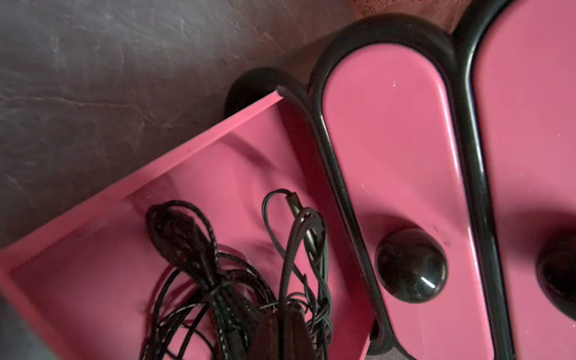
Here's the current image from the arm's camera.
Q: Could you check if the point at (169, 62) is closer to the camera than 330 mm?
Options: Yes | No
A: Yes
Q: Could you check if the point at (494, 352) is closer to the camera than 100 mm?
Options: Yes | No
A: No
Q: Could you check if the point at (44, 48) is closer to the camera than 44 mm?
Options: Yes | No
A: No
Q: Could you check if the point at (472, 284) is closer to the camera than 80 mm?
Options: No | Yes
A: No
